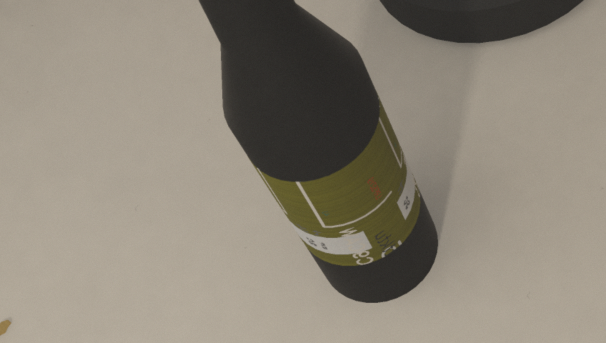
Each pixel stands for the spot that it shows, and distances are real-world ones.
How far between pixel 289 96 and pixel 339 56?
2.7 cm

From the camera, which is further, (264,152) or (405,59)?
(405,59)

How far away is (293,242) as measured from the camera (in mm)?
581

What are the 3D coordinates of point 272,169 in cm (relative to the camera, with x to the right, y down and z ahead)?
(-1.2, -0.1, 45.5)

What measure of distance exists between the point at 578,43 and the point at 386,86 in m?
0.10

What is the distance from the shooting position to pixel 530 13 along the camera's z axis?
588 mm

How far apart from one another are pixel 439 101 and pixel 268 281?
0.13 meters

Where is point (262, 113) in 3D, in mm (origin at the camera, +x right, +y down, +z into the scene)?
(-15, -22, 429)

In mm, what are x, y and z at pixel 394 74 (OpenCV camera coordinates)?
(50, -53, 618)

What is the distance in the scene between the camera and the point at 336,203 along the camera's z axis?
471mm

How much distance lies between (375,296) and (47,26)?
30.9 cm

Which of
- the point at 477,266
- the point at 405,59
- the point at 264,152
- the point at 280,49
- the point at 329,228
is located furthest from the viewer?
the point at 405,59

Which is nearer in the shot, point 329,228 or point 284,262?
point 329,228

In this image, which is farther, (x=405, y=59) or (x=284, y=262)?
(x=405, y=59)

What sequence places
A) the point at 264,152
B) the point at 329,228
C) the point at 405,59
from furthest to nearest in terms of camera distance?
the point at 405,59, the point at 329,228, the point at 264,152

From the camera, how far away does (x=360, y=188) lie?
469 millimetres

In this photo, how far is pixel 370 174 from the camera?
468 millimetres

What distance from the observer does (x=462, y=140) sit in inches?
22.93

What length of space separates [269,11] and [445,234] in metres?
0.20

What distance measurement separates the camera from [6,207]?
654 millimetres

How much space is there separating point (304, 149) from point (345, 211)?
50 mm

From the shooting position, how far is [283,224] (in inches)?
23.20

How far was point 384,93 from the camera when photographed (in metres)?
0.61
